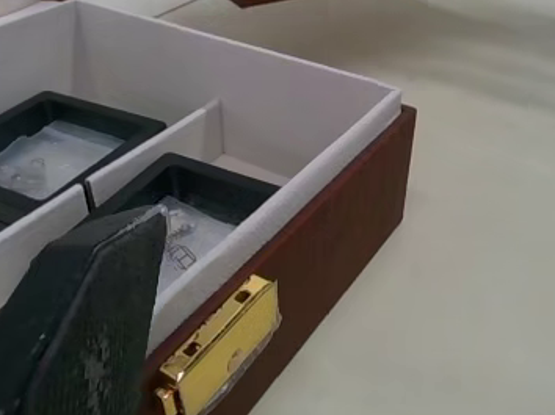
How much length does the gold clasp near (199, 370) have?
A: 1 cm B: 2 cm C: 4 cm
-> C
Distance of the gold clasp near (199, 370) from the lens?
A: 8 cm B: 13 cm
-> B
